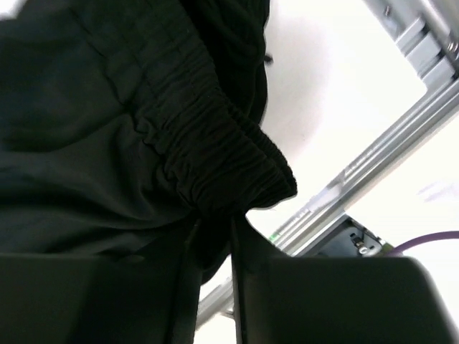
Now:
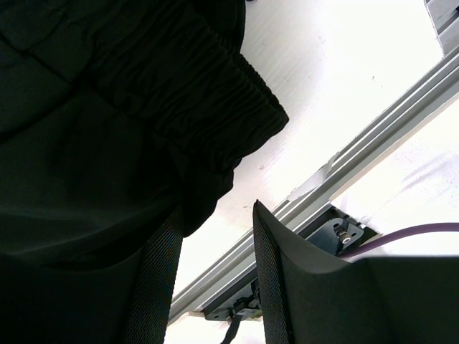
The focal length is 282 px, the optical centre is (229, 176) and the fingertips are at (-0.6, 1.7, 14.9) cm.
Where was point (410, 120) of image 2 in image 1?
[416, 139]
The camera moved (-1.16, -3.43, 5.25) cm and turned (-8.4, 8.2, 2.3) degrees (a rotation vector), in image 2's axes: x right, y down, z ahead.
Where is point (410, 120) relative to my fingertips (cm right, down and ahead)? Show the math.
Same point in image 1: (416, 139)
Lens distortion: small
With the camera's turn undone = (416, 139) rotated by (8.4, -8.2, -2.3) degrees = (365, 94)
Shift in x = 365 - 410 = -45 px
Pixels from centre = 365 - 229 = 136 px
Depth = (focal length × move right - pixels from centre × move ahead) / shift = (282 × (-1.16) - 136 × 5.25) / (-45) = (-327.12 - 714) / (-45) = -1041.12 / (-45) = 23.1 cm
Right of the camera ≈ 15.0 cm
Down from the camera ≈ -4.7 cm
Offset = (right, down, depth) - fingertips = (15.0, -4.7, 23.1) - (-0.6, 1.7, 14.9) = (15.6, -6.4, 8.2) cm
Would closing now pinch that exact spot? no
